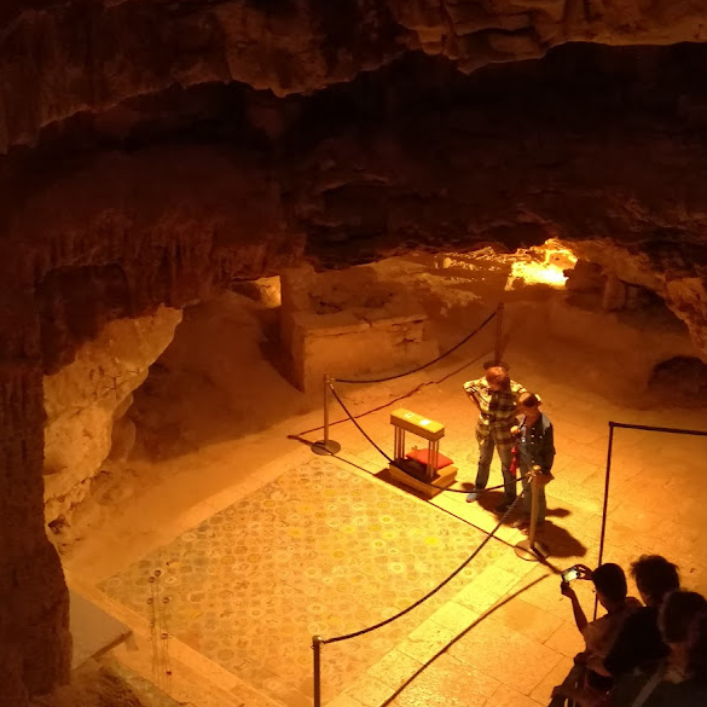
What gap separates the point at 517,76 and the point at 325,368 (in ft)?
16.0

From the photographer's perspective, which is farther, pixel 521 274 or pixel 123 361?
pixel 521 274

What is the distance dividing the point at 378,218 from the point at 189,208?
1395 mm

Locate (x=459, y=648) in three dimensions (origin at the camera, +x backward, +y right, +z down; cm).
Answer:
(-763, 85, 234)

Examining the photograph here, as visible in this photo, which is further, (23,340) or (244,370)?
(244,370)

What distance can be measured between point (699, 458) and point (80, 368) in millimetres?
6389

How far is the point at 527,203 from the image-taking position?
6.74m

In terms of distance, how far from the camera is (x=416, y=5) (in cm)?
522

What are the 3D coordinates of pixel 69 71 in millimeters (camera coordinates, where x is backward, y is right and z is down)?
(-4679, -1405, -1393)

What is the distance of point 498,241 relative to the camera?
22.6ft

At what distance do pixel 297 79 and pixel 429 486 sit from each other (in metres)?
5.06

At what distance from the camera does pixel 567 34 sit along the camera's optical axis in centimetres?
538

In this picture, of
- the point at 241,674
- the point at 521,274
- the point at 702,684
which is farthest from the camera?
the point at 521,274

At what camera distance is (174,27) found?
16.7 ft

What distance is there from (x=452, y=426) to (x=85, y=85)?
689 cm

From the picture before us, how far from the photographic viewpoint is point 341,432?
10644 mm

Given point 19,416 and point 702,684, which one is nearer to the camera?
point 702,684

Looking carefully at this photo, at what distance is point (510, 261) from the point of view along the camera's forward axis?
13468 mm

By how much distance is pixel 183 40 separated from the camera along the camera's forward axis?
513 centimetres

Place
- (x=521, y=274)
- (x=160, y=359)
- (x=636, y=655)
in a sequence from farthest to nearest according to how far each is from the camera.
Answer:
(x=521, y=274), (x=160, y=359), (x=636, y=655)

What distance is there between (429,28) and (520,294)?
7.85 meters

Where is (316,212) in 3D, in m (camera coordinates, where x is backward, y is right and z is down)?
(-6.46, -0.26, -0.96)

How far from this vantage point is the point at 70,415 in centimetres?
830
